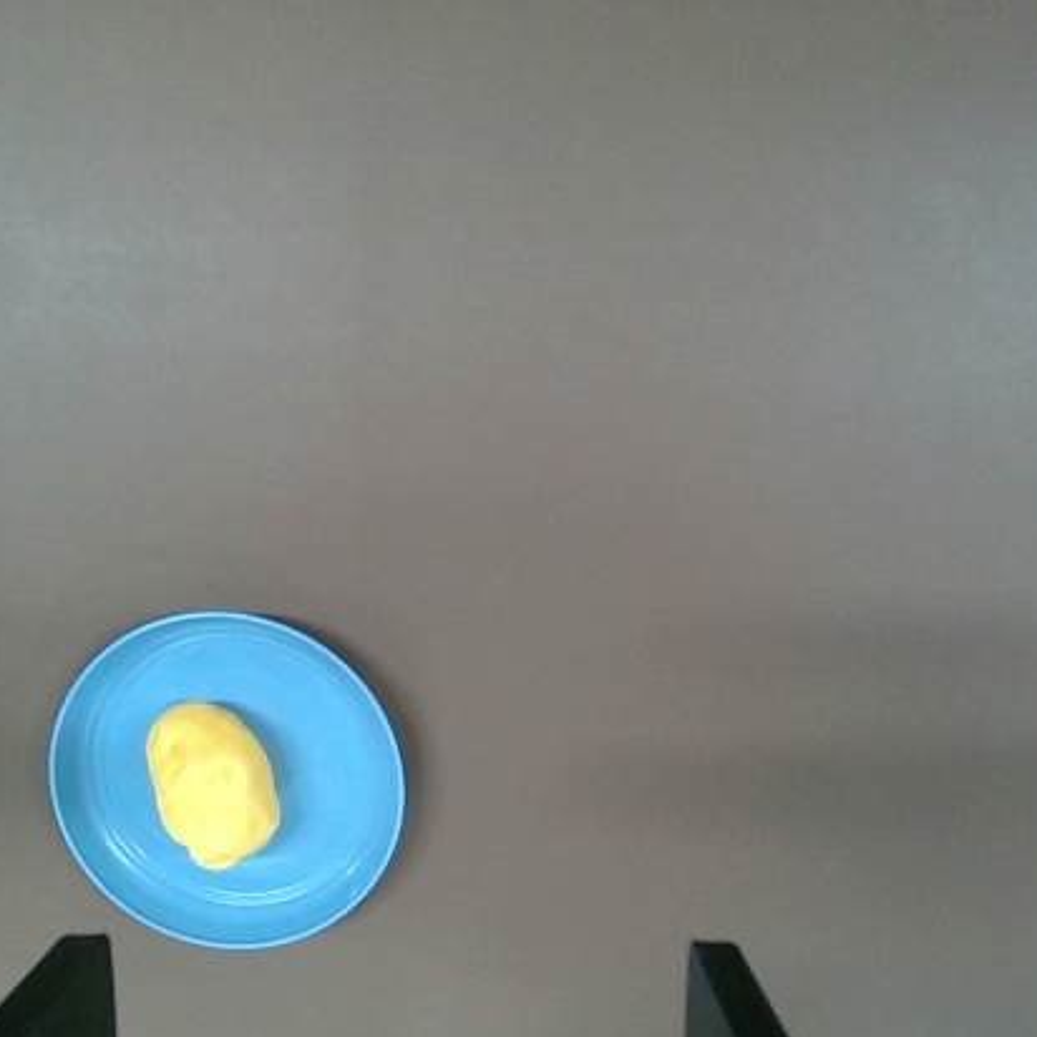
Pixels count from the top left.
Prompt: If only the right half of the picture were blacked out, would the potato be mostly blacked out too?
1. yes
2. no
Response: 2. no

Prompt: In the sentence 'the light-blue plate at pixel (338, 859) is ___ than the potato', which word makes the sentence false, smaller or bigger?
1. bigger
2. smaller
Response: 2. smaller

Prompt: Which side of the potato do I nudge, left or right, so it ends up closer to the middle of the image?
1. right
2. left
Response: 2. left

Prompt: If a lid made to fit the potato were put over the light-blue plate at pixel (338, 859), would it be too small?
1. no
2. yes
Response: 2. yes

